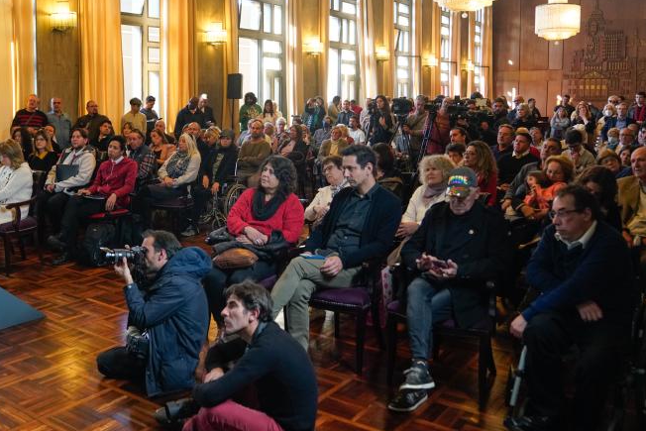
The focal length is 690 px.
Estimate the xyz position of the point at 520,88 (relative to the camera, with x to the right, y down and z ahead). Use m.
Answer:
(5.99, -3.85, 21.04)

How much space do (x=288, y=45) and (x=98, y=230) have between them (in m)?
7.53

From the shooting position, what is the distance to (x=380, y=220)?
153 inches

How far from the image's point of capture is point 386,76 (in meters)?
15.7

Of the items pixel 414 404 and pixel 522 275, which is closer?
pixel 414 404

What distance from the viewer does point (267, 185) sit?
167 inches

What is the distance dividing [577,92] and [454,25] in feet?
13.5

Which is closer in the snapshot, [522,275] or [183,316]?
[183,316]

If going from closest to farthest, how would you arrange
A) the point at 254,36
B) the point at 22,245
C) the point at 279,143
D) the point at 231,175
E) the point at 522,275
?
the point at 522,275 < the point at 22,245 < the point at 231,175 < the point at 279,143 < the point at 254,36

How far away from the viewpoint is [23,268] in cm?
580

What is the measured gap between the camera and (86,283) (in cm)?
536

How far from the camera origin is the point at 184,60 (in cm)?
1024

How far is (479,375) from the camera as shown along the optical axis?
333 cm

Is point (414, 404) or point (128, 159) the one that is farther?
point (128, 159)

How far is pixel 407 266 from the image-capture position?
3619mm

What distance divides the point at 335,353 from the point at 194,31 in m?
7.62

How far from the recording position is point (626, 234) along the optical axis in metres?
4.13

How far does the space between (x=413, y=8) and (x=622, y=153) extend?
12602 millimetres

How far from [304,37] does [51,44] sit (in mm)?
5645

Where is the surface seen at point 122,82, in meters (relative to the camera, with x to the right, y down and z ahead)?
(-2.76, -1.82, 9.35)

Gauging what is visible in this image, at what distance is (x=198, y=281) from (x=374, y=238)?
1050 mm

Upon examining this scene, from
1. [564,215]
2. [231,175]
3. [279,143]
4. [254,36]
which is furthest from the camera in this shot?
[254,36]

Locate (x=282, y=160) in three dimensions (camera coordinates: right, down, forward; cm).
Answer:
(-25, -35, 429)
